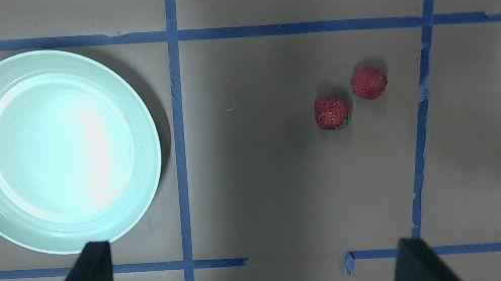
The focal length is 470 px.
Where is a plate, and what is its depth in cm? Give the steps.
Position in the image: (56, 151)
Edge pixels: (55, 51), (55, 253)
Size in pixels = 253 − 51 = 202 px
Real size ≈ 20.0 cm
Depth = focal length × real size ÷ size in pixels = 470 × 20.0 ÷ 202 = 46.5 cm
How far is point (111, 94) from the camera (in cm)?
44.7
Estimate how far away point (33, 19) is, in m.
0.44
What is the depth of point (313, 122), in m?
0.47
